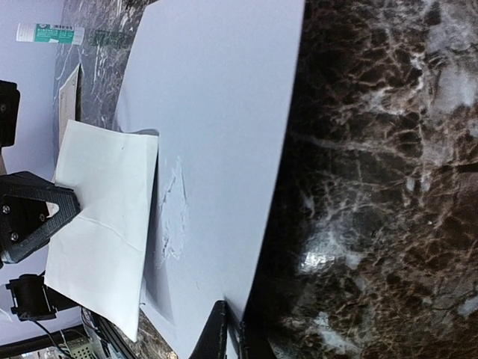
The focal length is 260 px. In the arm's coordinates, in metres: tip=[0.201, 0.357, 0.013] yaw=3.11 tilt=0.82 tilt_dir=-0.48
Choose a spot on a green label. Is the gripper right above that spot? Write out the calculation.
Green label: pixel (45, 33)
Going straight down, the gripper lands at: (233, 310)
Gap right in the picture ≈ -0.261 m
Gap up in the picture ≈ 0.213 m
Picture right, in the arm's axes = (cos(yaw), sin(yaw)) = (cos(3.11), sin(3.11)) = (-1.000, 0.032)
Picture up, in the arm's axes = (-sin(yaw), cos(yaw)) = (-0.032, -1.000)
Move = gap right · picture right + gap up · picture up = -0.261 · (-1.000, 0.032) + 0.213 · (-0.032, -1.000) = (0.254, -0.221) m
Target = tip + move = (0.201, 0.357) + (0.254, -0.221) = (0.455, 0.136) m
Distance to move = √(0.254² + (-0.221)²) = 0.337 m
Lined up (within 0.02 m)? 0.337 ≥ 0.02, so no
